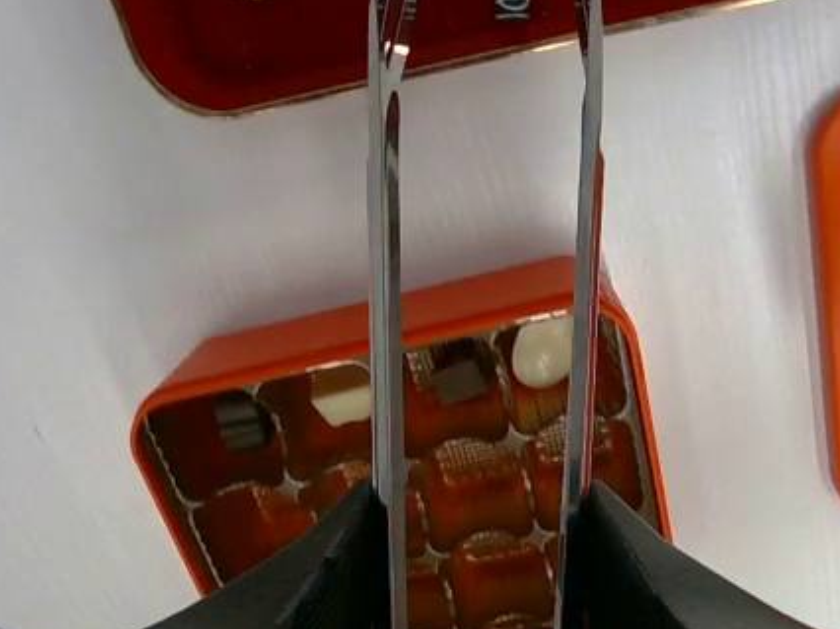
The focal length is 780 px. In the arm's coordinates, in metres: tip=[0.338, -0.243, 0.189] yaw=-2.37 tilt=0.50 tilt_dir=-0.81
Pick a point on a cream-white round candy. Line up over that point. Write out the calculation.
Cream-white round candy: at (541, 349)
Where the gripper would land: (481, 331)
Offset right in the picture ≈ 0.023 m
Offset up in the picture ≈ -0.018 m
Picture right, in the arm's axes = (cos(yaw), sin(yaw)) = (cos(-2.37), sin(-2.37)) = (-0.717, -0.697)
Picture up, in the arm's axes = (-sin(yaw), cos(yaw)) = (0.697, -0.717)
Move = offset right × picture right + offset up × picture up = 0.023 × (-0.717, -0.697) + (-0.018) × (0.697, -0.717) = (-0.029, -0.003) m
Target = tip + move = (0.338, -0.243) + (-0.029, -0.003) = (0.309, -0.246) m
Distance to move = √((-0.029)² + (-0.003)²) = 0.029 m
Lined up before the move (within 0.02 m)? 0.029 ≥ 0.02, so no
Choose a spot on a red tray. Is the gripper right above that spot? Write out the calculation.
Red tray: at (225, 54)
Where the gripper would land: (481, 331)
Offset right in the picture ≈ -0.091 m
Offset up in the picture ≈ 0.087 m
Picture right, in the arm's axes = (cos(yaw), sin(yaw)) = (cos(-2.37), sin(-2.37)) = (-0.717, -0.697)
Picture up, in the arm's axes = (-sin(yaw), cos(yaw)) = (0.697, -0.717)
Move = offset right × picture right + offset up × picture up = -0.091 × (-0.717, -0.697) + 0.087 × (0.697, -0.717) = (0.126, 0.001) m
Target = tip + move = (0.338, -0.243) + (0.126, 0.001) = (0.464, -0.242) m
Distance to move = √(0.126² + 0.001²) = 0.126 m
Lined up (within 0.02 m)? 0.126 ≥ 0.02, so no
